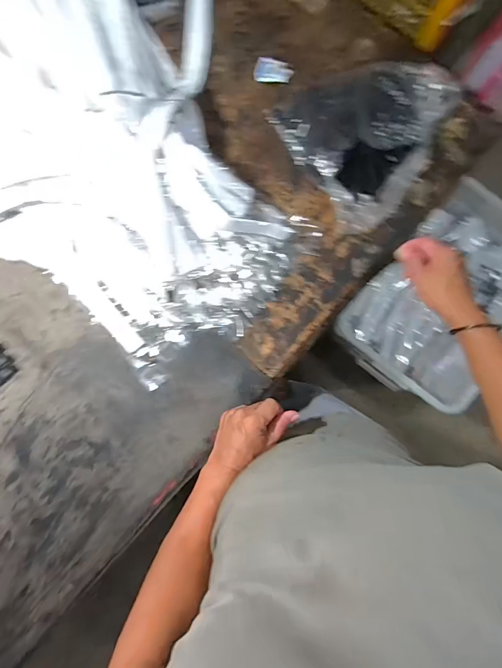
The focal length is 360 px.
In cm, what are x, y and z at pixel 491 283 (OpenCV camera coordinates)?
(76.9, -16.2, 114.3)

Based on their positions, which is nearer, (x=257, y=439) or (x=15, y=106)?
(x=257, y=439)

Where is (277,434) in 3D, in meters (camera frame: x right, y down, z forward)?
(0.037, 0.137, 0.486)

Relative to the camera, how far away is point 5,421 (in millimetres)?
558

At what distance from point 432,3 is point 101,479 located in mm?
1002

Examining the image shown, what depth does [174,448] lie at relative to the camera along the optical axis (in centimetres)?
56.9

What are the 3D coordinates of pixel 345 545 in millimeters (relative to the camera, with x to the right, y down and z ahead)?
(61, 136, 230)

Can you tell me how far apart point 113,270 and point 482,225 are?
1065 millimetres

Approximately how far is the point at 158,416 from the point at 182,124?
1.538 feet

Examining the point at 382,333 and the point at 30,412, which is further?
the point at 382,333

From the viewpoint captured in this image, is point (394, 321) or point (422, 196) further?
point (394, 321)

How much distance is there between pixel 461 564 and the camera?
7.20 inches

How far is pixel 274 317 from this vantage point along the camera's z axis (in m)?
0.584

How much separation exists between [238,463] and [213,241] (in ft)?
1.063

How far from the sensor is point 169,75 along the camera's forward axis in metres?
0.608

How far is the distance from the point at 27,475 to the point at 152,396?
9.05 inches

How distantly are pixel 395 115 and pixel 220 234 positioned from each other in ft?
1.109

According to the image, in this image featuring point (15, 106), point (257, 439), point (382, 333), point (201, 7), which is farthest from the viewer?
point (382, 333)

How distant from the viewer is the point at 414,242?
488 mm

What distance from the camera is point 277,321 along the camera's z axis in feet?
1.915

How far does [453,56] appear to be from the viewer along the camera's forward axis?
2.138 ft

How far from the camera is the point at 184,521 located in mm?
426

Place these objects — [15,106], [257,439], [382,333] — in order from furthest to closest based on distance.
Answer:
[382,333] → [15,106] → [257,439]
